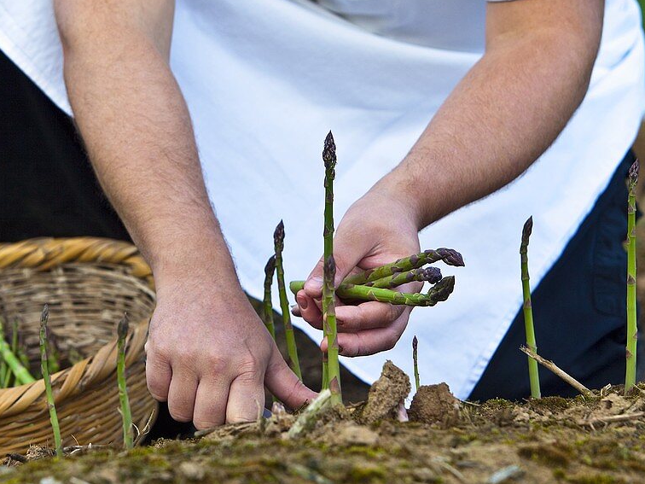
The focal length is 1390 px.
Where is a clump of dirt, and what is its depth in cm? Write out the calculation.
Position in the image: (386, 395)
Edges: (369, 423), (400, 370)
Span in the image = sqrt((400 - 369)^2 + (423 - 370)^2) = 61 px
True span: about 4.4 cm
Depth = focal length * true span / span in the image = 1390 * 4.4 / 61 = 100.3 cm
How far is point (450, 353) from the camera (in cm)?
134.8
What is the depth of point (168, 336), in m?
1.03
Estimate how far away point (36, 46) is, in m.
1.36
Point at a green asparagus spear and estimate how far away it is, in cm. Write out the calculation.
Position in the image: (632, 282)
Edges: (626, 390), (634, 161)
Span in the image = sqrt((634 - 626)^2 + (390 - 161)^2) = 229 px
True span: about 17.0 cm
Depth = focal length * true span / span in the image = 1390 * 17.0 / 229 = 103.2 cm
